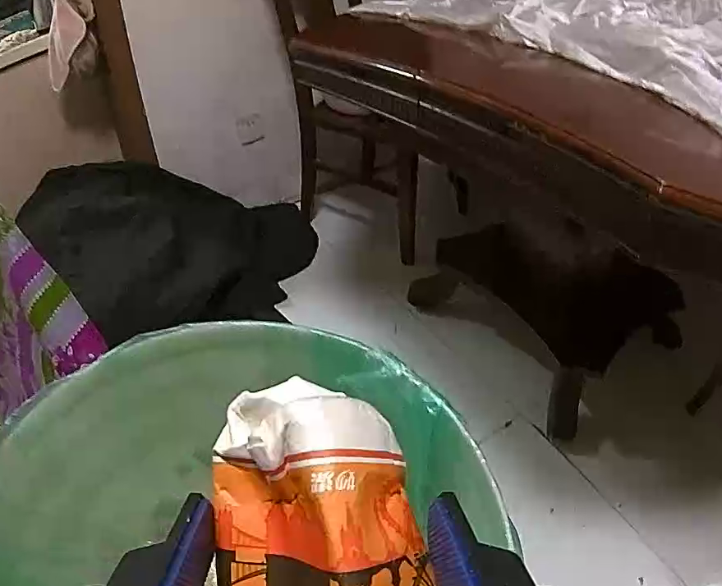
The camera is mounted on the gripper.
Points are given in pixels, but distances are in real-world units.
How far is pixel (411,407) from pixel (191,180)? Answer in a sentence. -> I get 1.49 m.
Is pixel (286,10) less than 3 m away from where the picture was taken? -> Yes
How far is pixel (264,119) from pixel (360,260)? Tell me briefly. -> ~0.57 m
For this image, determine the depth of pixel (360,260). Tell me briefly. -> Estimated at 1.51 m.
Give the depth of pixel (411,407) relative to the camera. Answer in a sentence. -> The camera is 0.21 m from pixel (411,407).
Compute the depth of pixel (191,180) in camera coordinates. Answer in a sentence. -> Its depth is about 1.53 m.
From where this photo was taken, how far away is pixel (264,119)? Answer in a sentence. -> That's 1.57 m.
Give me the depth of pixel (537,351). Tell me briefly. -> Around 1.19 m.
